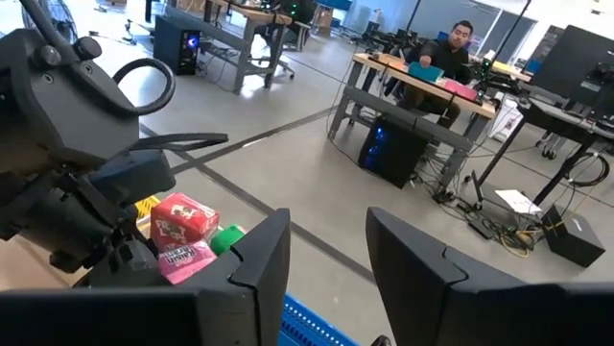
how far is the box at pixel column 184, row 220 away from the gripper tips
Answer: roughly 30.7cm
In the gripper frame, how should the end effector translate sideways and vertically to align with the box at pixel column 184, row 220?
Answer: left 15.5cm, then down 13.1cm
